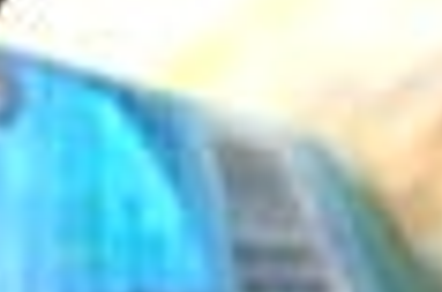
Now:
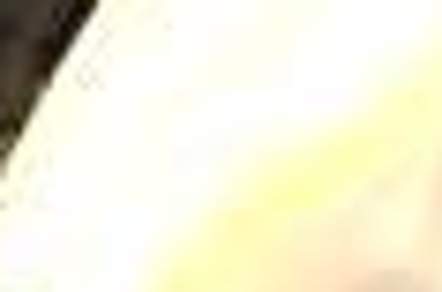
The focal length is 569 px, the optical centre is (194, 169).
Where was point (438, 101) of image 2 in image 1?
out of view
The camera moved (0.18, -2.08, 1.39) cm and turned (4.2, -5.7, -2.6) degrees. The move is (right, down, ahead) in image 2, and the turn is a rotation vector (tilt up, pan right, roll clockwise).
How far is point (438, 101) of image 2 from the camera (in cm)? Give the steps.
In image 1: out of view, so can't triangulate
Depth by eye: about 10.0 cm
